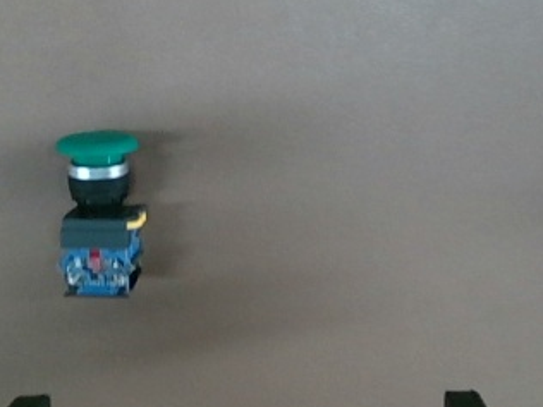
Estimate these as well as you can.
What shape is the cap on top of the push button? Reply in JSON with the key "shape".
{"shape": "mushroom-shaped"}
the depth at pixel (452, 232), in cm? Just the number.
34.4
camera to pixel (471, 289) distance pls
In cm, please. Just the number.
35.0
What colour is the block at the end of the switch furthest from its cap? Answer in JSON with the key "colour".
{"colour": "blue"}
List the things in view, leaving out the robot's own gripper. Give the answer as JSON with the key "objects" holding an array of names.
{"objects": ["push button switch", "plain flat surface"]}
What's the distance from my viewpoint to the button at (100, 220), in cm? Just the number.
32.2
